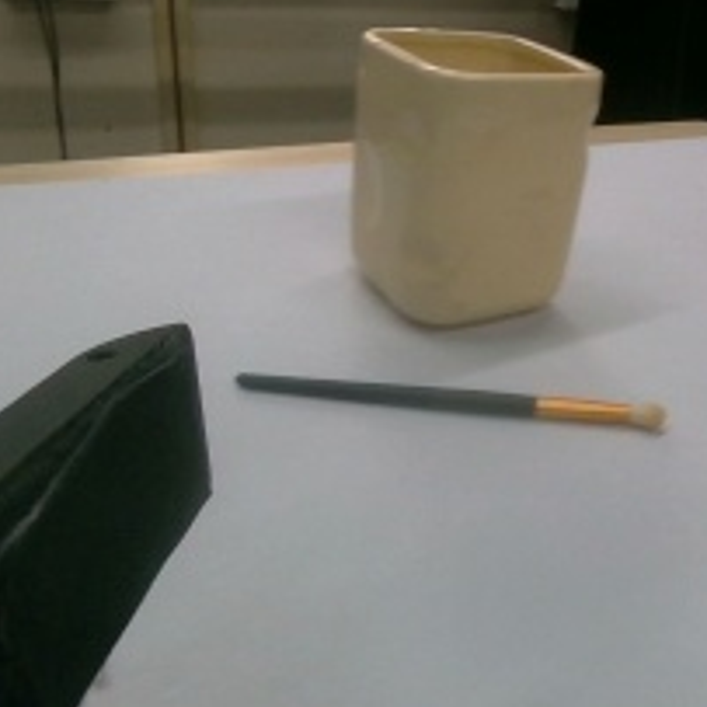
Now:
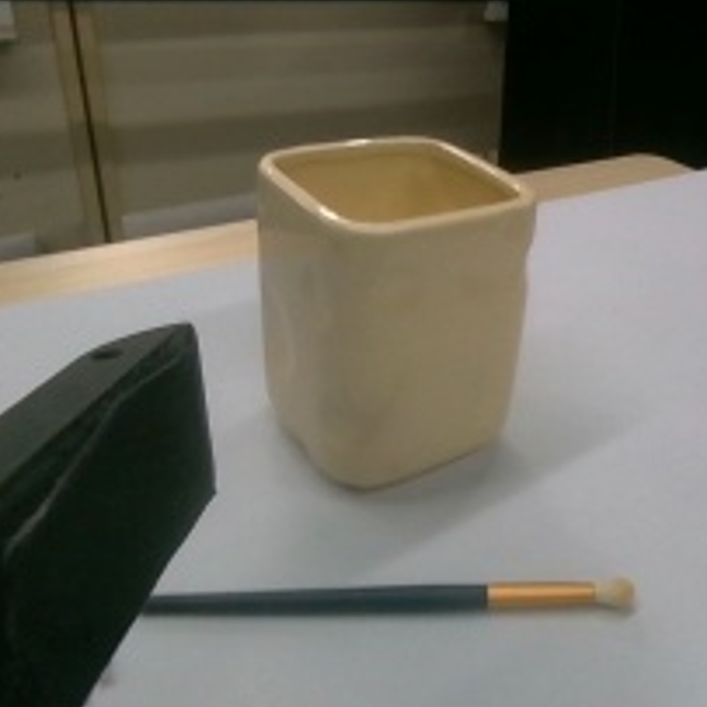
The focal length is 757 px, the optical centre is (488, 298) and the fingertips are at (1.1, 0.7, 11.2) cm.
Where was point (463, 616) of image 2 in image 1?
[513, 421]
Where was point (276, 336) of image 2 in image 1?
[366, 188]
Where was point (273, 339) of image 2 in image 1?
[362, 193]
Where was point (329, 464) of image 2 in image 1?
[404, 300]
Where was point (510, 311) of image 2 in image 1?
[571, 180]
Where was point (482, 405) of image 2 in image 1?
[542, 263]
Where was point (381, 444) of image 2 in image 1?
[451, 284]
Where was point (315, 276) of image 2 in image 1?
[409, 122]
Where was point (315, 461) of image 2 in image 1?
[392, 302]
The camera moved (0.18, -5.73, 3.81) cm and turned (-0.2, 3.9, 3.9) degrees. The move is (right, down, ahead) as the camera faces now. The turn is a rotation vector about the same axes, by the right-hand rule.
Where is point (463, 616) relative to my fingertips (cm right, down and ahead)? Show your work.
In image 1: (513, 421)
Lens distortion: small
With the camera's turn undone = (513, 421) rotated by (0.2, -3.9, -3.9) degrees = (470, 418)
Disparity in y = 418 - 616 = -198 px
Pixels from centre = 418 - 298 = 120 px
Depth = (focal length * move down - pixels from centre * move ahead) / disparity = (757 * (-5.73) - 120 * 3.81) / (-198) = (-4337.61 - 457.2) / (-198) = -4794.81 / (-198) = 24.2 cm
Right of the camera = (x - centre x) * depth / focal length = (463 - 488) * 24.2 / 757 = -0.8 cm
Down from the camera = (y - centre y) * depth / focal length = (616 - 298) * 24.2 / 757 = 10.2 cm
From the fingertips = (right, down, depth) - fingertips = (-0.8, 10.2, 24.2) - (1.1, 0.7, 11.2) = (-1.9, 9.5, 13.0) cm
Between the fingers? no
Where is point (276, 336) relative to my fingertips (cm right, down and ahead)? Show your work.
In image 1: (366, 188)
Lens distortion: small
With the camera's turn undone = (366, 188) rotated by (0.2, -3.9, -3.9) degrees = (305, 194)
Disparity in y = 194 - 336 = -142 px
Pixels from centre = 194 - 298 = -104 px
Depth = (focal length * move down - pixels from centre * move ahead) / disparity = (757 * (-5.73) - (-104) * 3.81) / (-142) = (-4337.61 - (-396.24)) / (-142) = -3941.37 / (-142) = 27.8 cm
Right of the camera = (x - centre x) * depth / focal length = (276 - 488) * 27.8 / 757 = -7.8 cm
Down from the camera = (y - centre y) * depth / focal length = (336 - 298) * 27.8 / 757 = 1.4 cm
From the fingertips = (right, down, depth) - fingertips = (-7.8, 1.4, 27.8) - (1.1, 0.7, 11.2) = (-8.9, 0.7, 16.6) cm
Between the fingers? no
